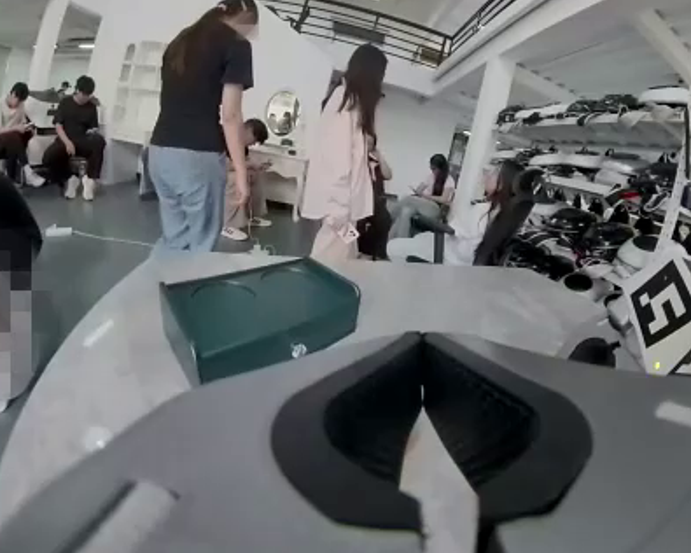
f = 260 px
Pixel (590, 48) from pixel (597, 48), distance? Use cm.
It comes to 7.7 cm.

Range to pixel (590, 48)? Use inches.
It's 46.8 in away.

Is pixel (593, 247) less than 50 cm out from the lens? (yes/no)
No.

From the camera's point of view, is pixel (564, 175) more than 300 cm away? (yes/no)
No.

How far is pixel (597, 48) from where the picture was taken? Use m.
That's 1.131 m.

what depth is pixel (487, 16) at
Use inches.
91.9 in, roughly.

